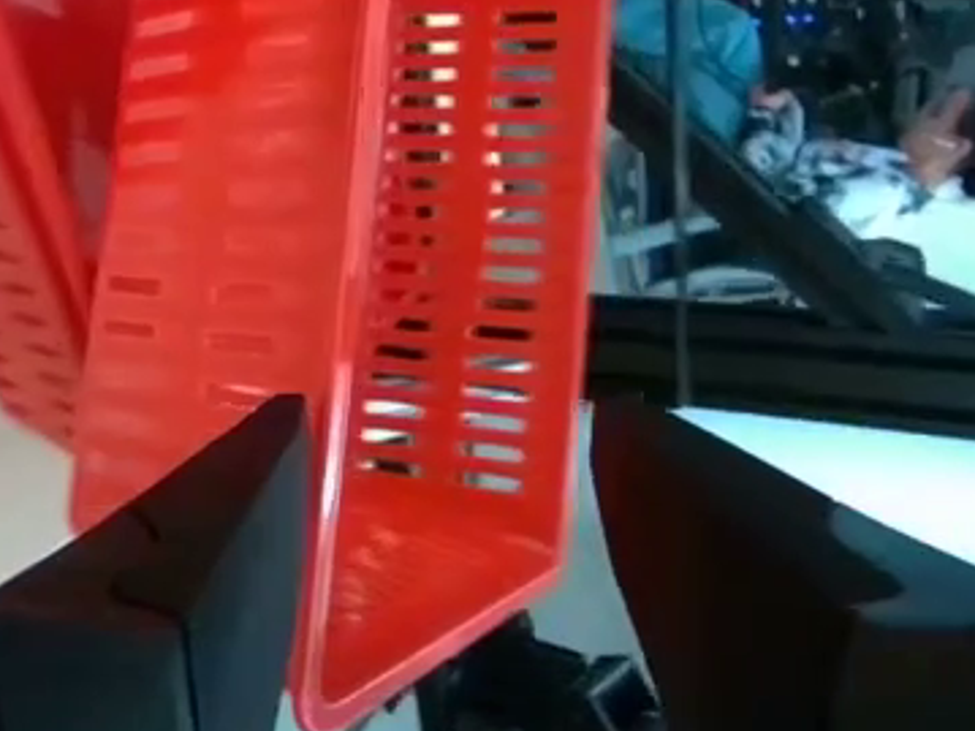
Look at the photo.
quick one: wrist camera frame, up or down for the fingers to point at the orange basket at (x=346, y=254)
up
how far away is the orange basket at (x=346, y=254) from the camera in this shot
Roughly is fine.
5 inches
